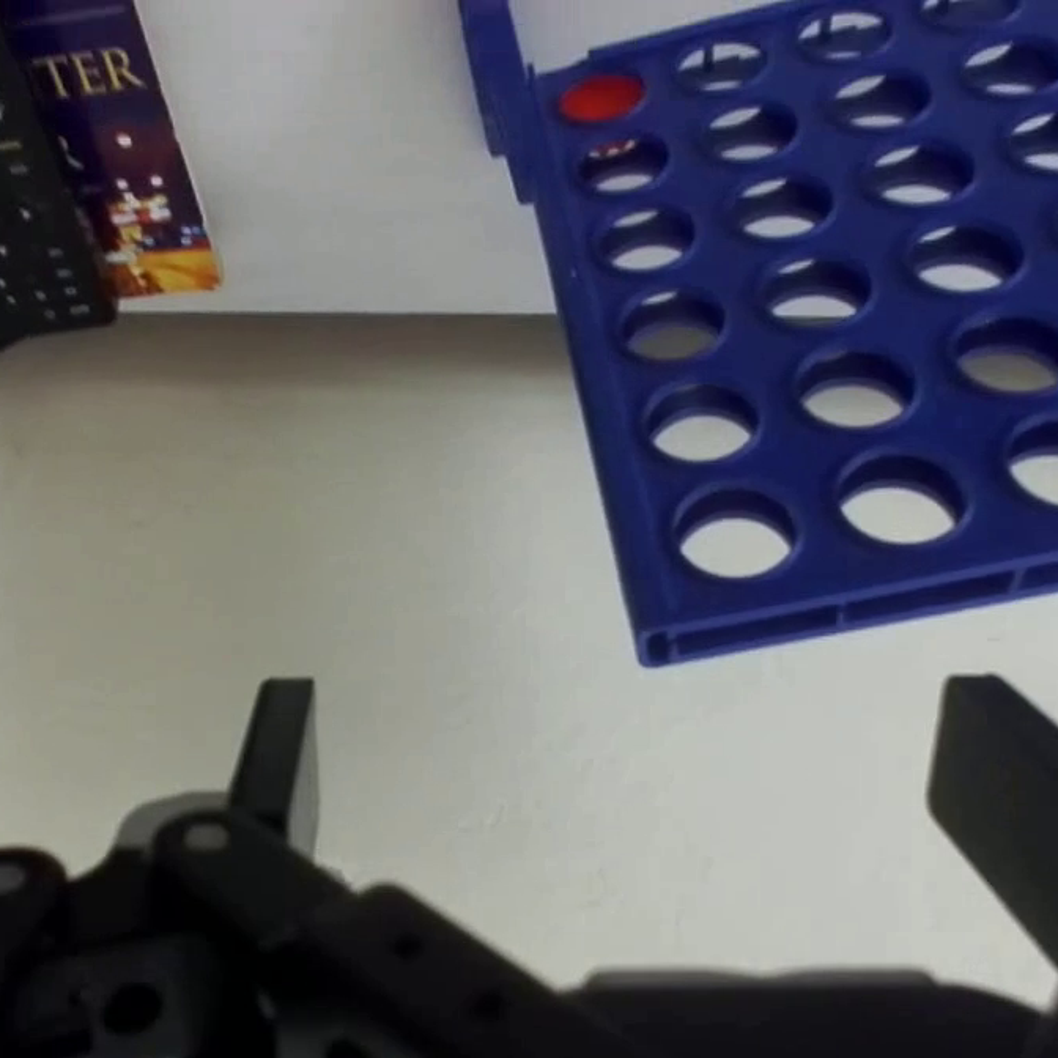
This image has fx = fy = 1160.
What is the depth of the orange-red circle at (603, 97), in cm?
32.8
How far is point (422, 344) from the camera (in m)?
0.508
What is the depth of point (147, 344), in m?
0.500
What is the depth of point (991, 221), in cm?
27.3
